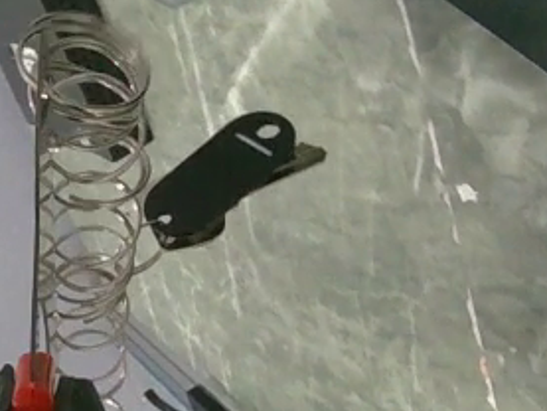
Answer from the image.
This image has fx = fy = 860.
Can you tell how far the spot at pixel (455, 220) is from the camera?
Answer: Looks like 0.268 metres.
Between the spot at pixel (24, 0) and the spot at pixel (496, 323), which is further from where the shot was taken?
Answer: The spot at pixel (24, 0), I'd say.
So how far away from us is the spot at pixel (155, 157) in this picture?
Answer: Looks like 0.466 metres.
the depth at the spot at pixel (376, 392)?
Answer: The camera is 0.380 metres from the spot at pixel (376, 392).
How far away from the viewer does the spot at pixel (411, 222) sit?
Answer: 0.288 metres from the camera.
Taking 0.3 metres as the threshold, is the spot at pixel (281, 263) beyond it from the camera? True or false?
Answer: true
